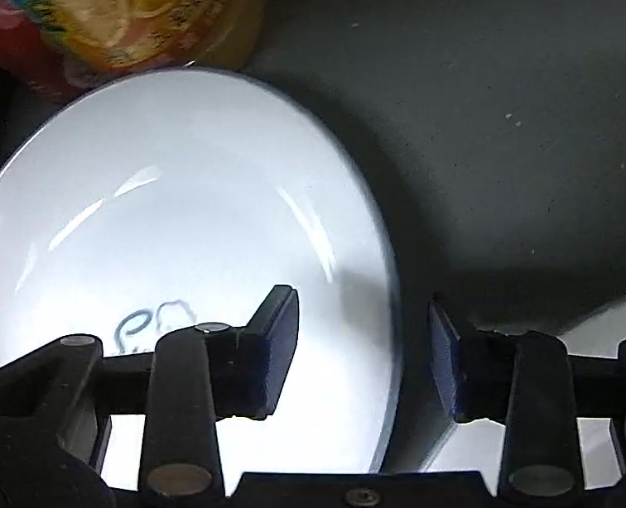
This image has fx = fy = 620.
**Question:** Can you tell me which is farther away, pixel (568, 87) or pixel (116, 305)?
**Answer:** Pixel (116, 305).

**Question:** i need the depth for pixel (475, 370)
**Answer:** About 0.095 m.

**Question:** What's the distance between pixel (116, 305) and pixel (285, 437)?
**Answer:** About 0.086 m.

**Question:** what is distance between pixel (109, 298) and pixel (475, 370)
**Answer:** About 0.170 m.

